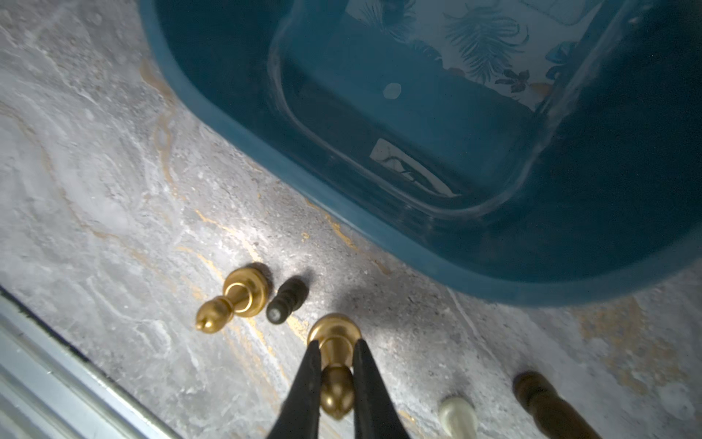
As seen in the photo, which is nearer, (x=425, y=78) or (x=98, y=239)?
(x=425, y=78)

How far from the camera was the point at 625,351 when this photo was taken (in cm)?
11.7

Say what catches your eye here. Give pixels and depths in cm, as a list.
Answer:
- marble table [113, 171]: 14.5 cm

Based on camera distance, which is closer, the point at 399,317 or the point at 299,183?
the point at 299,183

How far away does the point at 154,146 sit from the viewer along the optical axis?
0.142m

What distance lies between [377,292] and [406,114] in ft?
0.286

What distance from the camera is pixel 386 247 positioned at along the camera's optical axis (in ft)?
0.210

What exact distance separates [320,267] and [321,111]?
3.03 inches

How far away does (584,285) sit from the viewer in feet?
0.190

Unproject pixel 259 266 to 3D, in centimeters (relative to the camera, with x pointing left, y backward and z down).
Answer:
(4.5, -13.8, 2.7)

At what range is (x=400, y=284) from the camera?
0.129 meters

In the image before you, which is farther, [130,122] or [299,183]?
[130,122]

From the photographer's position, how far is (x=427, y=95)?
122mm

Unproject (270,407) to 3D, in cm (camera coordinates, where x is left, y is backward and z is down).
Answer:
(4.0, -14.0, 10.3)

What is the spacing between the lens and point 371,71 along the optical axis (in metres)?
0.124

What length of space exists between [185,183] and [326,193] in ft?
0.373

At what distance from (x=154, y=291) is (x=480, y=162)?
0.633 feet

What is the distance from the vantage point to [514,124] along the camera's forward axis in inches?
4.63
